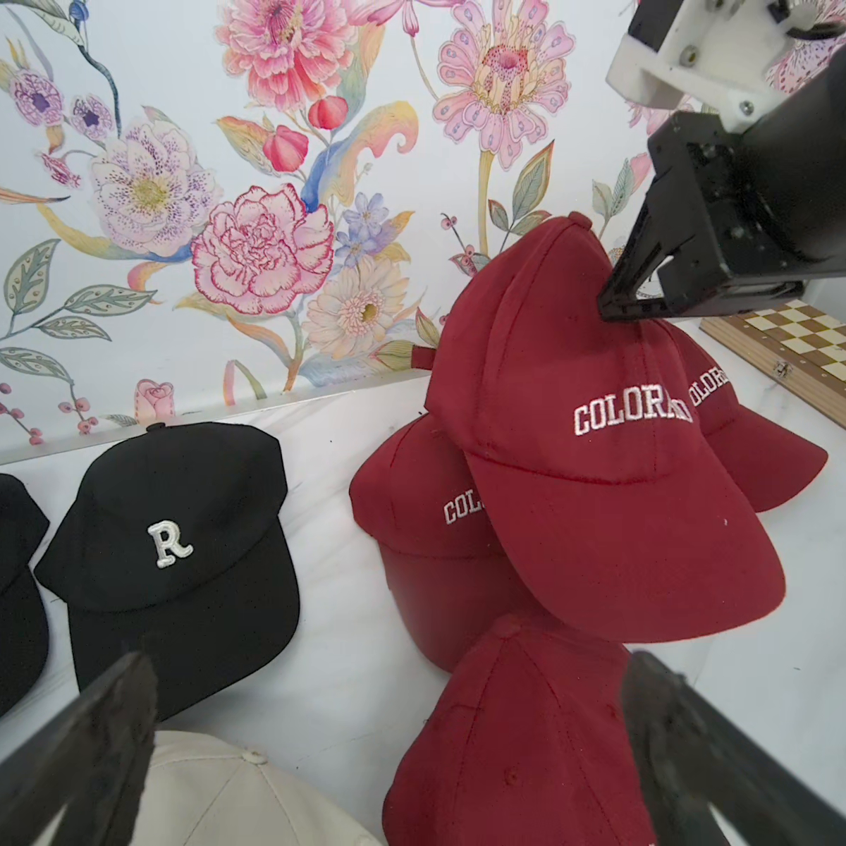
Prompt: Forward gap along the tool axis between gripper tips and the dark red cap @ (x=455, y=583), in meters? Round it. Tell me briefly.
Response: Around 0.21 meters to go.

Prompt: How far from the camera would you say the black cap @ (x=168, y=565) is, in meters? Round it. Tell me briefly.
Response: Estimated at 0.35 meters.

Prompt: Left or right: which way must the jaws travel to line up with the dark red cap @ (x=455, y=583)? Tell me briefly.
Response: Right.

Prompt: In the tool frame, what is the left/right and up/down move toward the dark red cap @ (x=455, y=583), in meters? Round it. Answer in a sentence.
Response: It's 0.05 meters right and 0.18 meters down in the gripper's frame.

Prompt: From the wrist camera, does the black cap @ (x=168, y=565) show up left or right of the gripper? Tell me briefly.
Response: Left, no doubt.

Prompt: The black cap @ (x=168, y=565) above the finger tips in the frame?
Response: Yes.

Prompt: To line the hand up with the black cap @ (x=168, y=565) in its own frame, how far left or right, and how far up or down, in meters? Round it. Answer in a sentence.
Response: It's 0.16 meters left and 0.17 meters down in the gripper's frame.

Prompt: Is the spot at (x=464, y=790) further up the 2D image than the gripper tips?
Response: No.

